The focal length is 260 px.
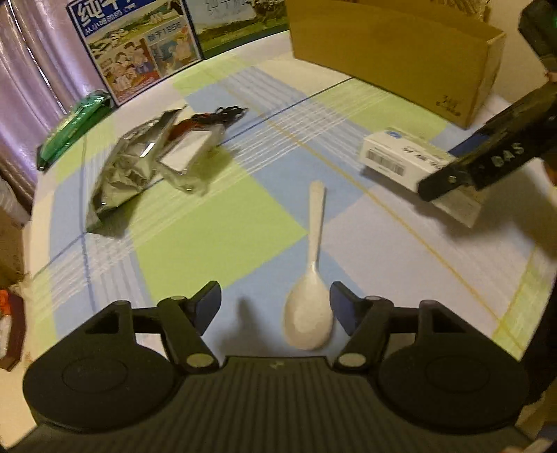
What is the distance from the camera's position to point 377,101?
0.329m

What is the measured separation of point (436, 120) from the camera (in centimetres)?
29.7

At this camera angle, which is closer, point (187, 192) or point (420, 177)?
point (420, 177)

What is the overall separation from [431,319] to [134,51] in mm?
595

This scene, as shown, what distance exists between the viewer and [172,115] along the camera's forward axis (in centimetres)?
27.4

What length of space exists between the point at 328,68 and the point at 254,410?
480 millimetres

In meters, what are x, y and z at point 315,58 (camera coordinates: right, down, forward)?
(0.070, -0.297, 0.399)

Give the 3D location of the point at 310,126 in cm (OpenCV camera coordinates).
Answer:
(4.2, -12.3, 31.4)

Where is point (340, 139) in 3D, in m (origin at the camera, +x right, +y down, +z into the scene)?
(0.075, -0.100, 0.294)

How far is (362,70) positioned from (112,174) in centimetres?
38.8

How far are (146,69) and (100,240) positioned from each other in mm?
385

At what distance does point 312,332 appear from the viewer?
18.5 cm

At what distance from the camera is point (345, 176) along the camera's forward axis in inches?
10.33

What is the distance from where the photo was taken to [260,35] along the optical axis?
0.525m

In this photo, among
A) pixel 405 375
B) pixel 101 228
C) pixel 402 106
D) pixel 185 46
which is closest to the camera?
pixel 405 375

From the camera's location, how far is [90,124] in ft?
1.351

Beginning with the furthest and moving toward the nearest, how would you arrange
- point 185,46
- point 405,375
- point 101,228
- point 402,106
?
point 185,46, point 402,106, point 101,228, point 405,375

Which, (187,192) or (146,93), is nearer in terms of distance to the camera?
(187,192)

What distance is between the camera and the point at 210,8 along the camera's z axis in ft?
1.329

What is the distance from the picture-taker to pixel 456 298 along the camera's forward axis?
0.178m

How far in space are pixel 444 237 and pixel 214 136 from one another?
10.75 inches

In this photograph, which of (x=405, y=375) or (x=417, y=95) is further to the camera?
(x=417, y=95)

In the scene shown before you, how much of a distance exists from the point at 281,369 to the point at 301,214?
0.633ft
